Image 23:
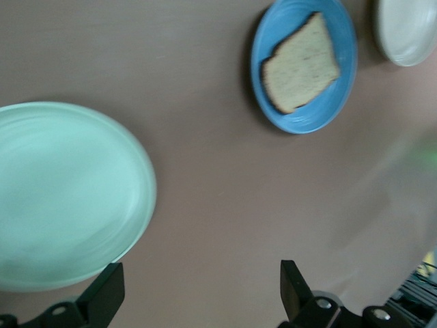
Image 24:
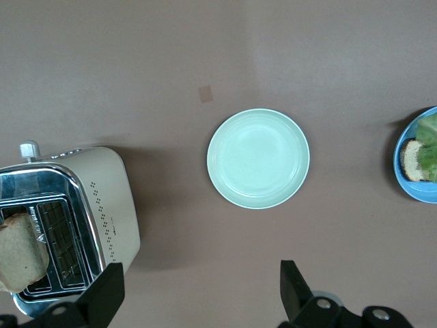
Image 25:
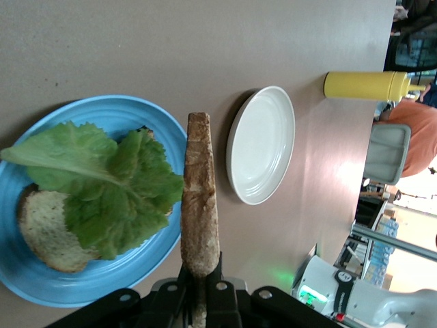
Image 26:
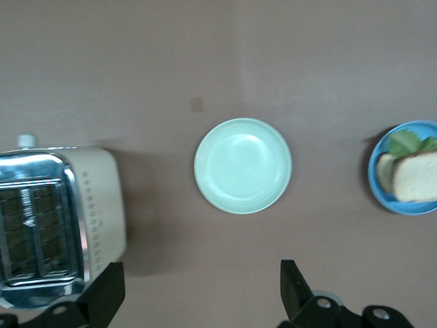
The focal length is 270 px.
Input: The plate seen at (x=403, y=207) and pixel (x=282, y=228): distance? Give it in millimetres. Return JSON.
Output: {"value_mm": 262}
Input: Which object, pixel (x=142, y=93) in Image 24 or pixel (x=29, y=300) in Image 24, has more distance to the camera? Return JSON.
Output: {"value": "pixel (x=142, y=93) in Image 24"}
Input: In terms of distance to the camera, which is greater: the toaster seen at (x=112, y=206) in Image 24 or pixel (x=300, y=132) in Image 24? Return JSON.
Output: {"value": "pixel (x=300, y=132) in Image 24"}
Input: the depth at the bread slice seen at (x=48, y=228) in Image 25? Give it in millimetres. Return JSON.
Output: {"value_mm": 218}
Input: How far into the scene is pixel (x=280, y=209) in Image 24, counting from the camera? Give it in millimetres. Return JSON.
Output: {"value_mm": 560}
